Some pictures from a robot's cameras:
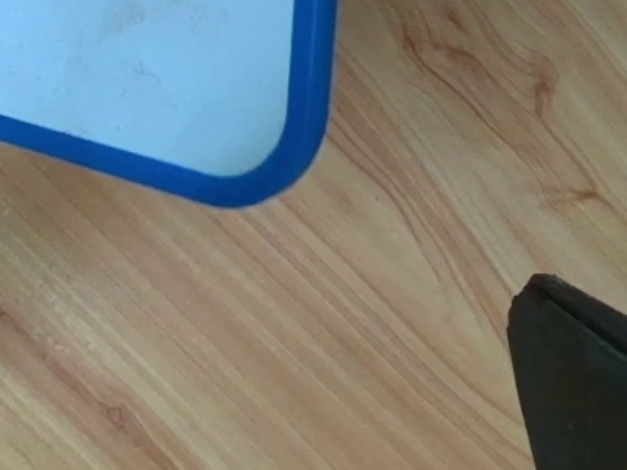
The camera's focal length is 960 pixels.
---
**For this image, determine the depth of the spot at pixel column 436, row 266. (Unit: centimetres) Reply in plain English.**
Around 32.9 centimeters.

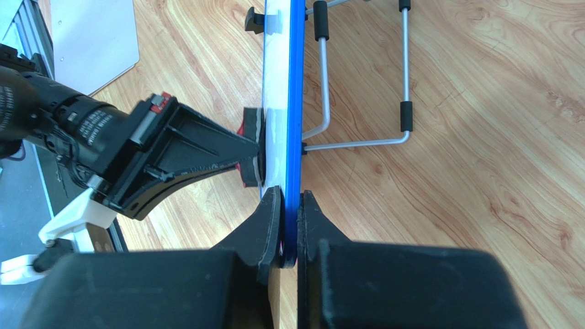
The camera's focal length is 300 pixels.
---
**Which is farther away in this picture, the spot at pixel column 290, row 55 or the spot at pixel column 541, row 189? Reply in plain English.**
The spot at pixel column 541, row 189 is further.

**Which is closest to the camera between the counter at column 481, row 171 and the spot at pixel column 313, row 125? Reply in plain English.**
It's the counter at column 481, row 171.

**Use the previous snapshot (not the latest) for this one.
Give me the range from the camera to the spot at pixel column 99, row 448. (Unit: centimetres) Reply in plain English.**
The spot at pixel column 99, row 448 sits about 34.5 centimeters away.

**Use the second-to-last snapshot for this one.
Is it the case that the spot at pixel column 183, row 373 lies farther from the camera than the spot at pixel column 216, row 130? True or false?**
True.

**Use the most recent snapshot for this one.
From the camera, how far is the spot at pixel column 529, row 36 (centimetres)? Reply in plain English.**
It's about 23.4 centimeters away.

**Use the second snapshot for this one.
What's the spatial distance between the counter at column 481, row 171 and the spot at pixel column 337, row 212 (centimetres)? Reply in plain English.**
13.0 centimeters or so.

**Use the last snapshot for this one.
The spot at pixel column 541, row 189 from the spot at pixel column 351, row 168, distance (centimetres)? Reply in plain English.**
Straight line: 14.9 centimeters.

